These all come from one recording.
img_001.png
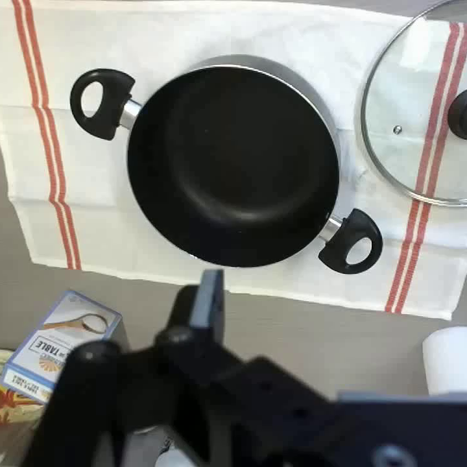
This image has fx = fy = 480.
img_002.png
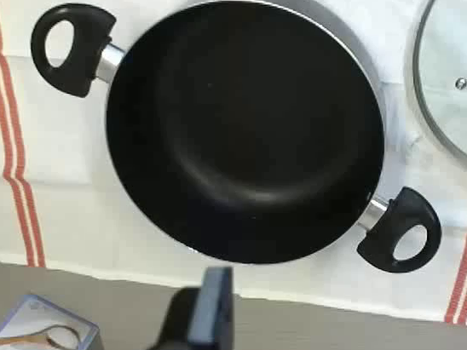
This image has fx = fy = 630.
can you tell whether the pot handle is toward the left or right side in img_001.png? Right.
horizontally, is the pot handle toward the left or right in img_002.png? Right.
